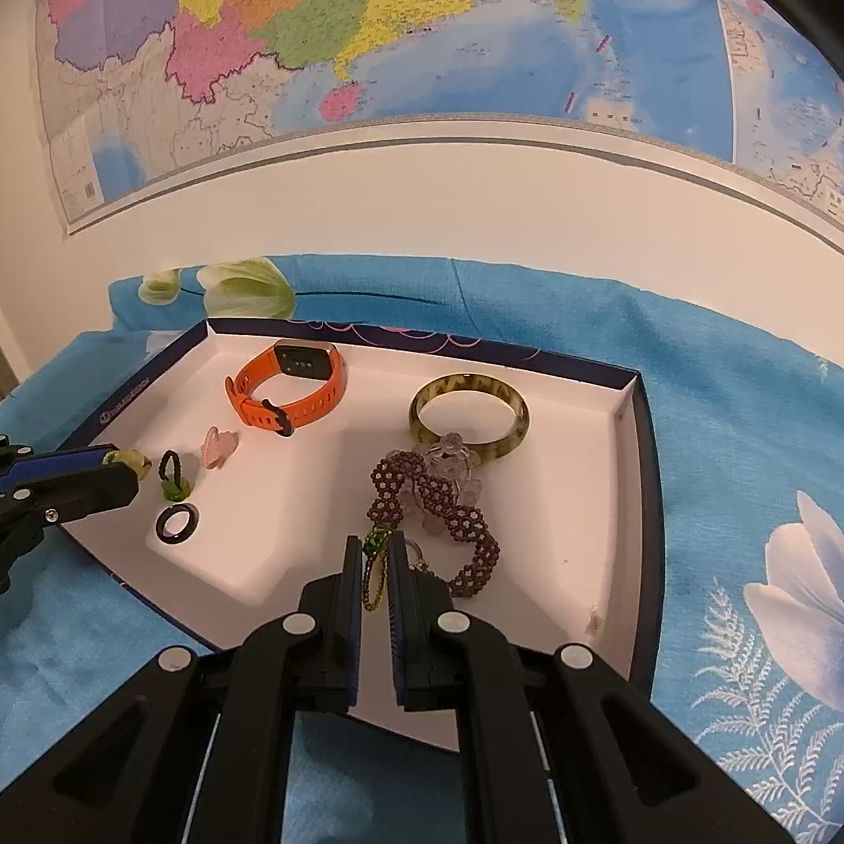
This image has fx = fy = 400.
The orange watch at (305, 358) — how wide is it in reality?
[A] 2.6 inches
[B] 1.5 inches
A
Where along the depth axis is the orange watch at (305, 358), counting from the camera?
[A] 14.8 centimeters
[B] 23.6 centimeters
B
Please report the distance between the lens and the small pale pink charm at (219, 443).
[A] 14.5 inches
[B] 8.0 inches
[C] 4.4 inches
B
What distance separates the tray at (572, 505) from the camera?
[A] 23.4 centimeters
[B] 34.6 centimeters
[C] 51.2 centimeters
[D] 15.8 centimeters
D
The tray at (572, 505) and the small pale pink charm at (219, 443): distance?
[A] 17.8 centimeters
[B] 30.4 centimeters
A
